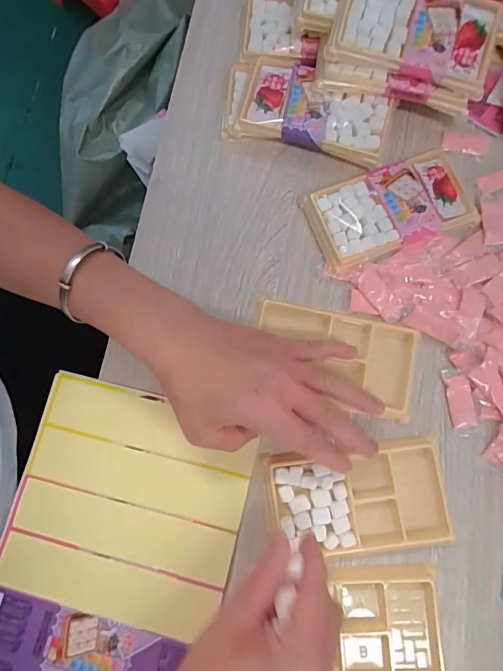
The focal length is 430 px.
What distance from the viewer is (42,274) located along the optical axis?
10.79 inches

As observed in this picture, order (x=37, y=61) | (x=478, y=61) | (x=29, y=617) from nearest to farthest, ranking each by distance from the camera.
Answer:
(x=29, y=617), (x=478, y=61), (x=37, y=61)

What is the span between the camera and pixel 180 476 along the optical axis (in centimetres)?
33.6

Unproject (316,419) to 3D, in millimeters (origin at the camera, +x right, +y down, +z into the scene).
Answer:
(44, 57, 296)

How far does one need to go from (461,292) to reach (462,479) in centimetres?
15.0

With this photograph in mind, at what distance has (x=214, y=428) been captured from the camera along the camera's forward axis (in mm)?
291

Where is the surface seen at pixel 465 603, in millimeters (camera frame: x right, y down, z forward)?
(156, 195, 316)

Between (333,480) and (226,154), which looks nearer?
(333,480)

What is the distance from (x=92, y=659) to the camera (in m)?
0.308

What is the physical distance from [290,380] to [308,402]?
2.0 centimetres

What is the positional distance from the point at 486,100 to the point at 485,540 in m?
0.394

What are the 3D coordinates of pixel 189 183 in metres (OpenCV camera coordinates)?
(-0.057, -0.139, 0.396)

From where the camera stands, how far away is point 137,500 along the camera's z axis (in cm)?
33.2

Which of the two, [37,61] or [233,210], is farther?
[37,61]

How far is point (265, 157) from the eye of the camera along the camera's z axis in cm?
40.2

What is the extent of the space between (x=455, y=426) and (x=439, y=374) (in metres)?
0.042

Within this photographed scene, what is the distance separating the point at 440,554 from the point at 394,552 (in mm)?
34

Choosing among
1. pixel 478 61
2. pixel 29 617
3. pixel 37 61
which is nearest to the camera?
pixel 29 617

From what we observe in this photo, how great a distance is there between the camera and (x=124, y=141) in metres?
0.826

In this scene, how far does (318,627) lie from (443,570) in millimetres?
131

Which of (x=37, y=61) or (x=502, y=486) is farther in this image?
(x=37, y=61)

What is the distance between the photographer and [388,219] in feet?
1.199

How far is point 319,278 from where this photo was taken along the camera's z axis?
1.210ft
